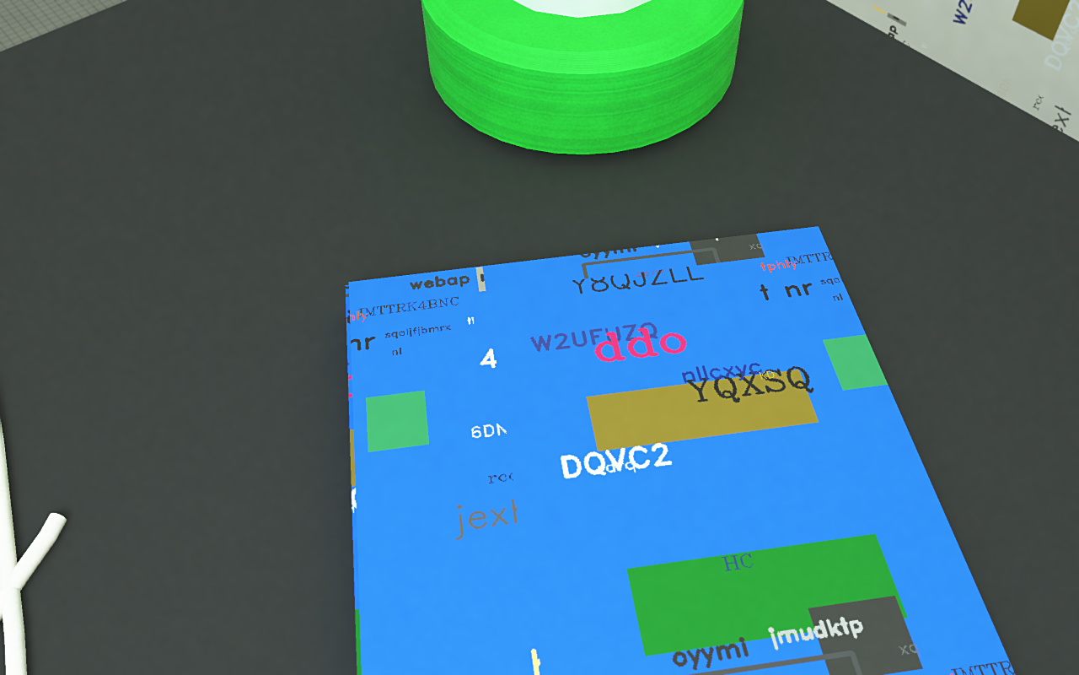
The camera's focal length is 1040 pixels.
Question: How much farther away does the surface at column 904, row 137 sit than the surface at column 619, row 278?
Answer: Approximately 4.6 centimetres.

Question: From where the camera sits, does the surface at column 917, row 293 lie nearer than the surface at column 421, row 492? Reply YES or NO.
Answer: NO

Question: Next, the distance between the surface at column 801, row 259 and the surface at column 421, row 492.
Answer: My estimate is 10.9 centimetres.

